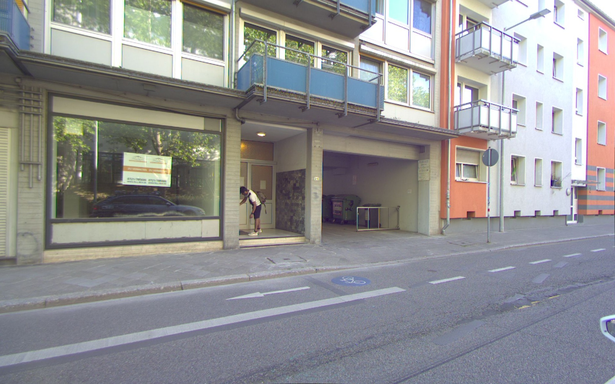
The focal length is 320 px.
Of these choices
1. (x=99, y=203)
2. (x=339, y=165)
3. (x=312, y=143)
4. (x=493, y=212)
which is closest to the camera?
(x=312, y=143)

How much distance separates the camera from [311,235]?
372 inches

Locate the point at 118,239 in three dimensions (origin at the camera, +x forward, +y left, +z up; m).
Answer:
(7.06, 4.29, -0.97)

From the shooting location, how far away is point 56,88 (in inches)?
253

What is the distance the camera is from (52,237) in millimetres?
6469

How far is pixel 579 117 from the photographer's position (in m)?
18.6

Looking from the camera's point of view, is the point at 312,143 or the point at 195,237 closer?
the point at 195,237

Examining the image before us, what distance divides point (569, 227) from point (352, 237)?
40.5 feet

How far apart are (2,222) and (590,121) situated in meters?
27.0

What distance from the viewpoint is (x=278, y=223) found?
37.7ft

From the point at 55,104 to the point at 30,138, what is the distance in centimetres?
83

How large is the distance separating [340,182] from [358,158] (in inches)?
78.2

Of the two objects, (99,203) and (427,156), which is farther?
(99,203)

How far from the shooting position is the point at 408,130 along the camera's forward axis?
1080cm

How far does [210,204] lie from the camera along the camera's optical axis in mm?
8803

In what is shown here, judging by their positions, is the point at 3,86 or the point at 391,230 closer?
the point at 3,86

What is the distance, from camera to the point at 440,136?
39.2 ft

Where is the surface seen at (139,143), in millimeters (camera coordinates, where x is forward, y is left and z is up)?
(12882, 6954, 2009)

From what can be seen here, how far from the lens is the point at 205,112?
26.3ft

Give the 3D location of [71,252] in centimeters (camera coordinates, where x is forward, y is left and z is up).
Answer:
(662, 500, -116)

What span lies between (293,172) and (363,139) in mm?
2843

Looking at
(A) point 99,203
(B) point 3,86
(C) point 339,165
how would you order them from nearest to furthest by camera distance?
(B) point 3,86 → (C) point 339,165 → (A) point 99,203

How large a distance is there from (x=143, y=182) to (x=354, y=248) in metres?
5.65
